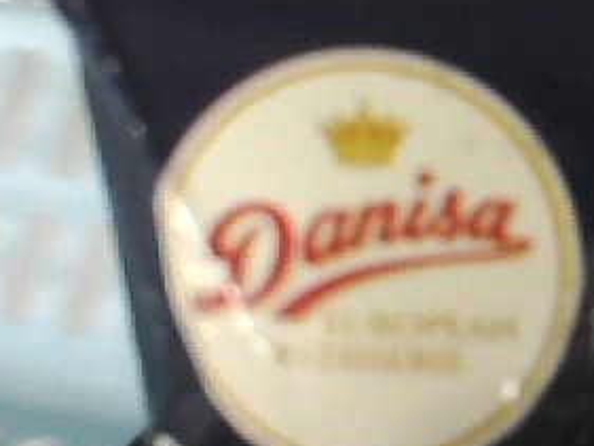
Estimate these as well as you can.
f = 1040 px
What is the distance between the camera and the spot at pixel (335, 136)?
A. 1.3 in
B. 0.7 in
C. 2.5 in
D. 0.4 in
C
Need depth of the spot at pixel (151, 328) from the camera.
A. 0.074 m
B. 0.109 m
A
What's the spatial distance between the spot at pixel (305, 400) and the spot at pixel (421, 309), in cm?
0.9 cm
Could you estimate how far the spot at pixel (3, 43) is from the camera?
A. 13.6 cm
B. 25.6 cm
B
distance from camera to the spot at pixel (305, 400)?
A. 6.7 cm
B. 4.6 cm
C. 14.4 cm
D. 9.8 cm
A
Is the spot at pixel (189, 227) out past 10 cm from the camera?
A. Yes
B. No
B
